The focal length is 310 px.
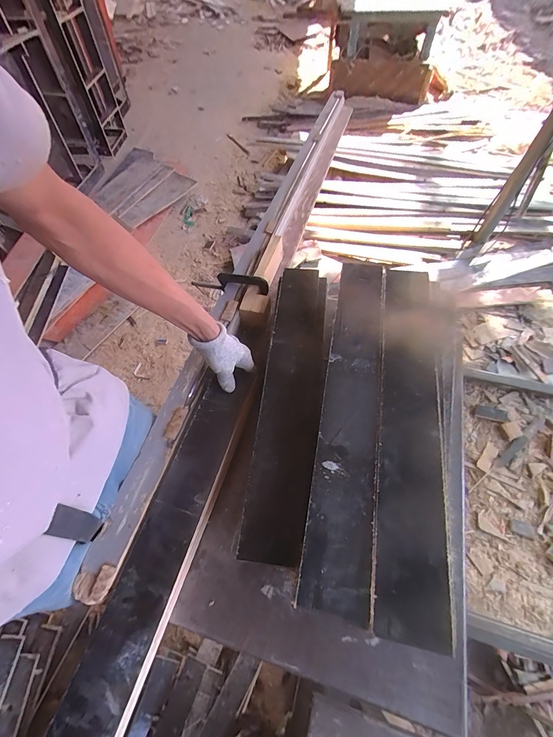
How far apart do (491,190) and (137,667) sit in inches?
98.39

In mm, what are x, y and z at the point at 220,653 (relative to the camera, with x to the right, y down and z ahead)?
(-168, 852, 932)

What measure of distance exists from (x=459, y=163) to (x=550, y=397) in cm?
205.4

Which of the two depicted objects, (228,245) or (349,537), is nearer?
(349,537)

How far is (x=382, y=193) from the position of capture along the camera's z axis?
6.587 ft

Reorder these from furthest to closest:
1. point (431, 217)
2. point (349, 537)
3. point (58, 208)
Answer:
point (431, 217)
point (349, 537)
point (58, 208)

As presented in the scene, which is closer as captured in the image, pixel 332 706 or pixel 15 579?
pixel 15 579

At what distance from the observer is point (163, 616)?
17.26 inches

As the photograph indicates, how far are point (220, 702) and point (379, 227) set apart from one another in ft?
7.209

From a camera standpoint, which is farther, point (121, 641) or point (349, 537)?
point (121, 641)

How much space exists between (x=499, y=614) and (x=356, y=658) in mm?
247

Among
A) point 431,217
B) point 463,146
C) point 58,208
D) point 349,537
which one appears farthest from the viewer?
point 463,146

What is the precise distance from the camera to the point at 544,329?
4.778 feet

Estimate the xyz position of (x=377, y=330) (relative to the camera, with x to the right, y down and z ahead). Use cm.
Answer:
(17.5, -6.6, 54.4)

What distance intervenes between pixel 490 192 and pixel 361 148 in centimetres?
93.8

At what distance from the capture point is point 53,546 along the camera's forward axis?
34.9cm

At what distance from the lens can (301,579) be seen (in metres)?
0.356

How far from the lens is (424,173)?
6.707 feet

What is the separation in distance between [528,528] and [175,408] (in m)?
0.680

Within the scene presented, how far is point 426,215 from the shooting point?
75.68 inches

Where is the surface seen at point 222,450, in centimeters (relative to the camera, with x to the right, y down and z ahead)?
(-9.5, 14.5, 54.7)

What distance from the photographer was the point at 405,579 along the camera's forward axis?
13.93 inches

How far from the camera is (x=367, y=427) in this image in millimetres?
451
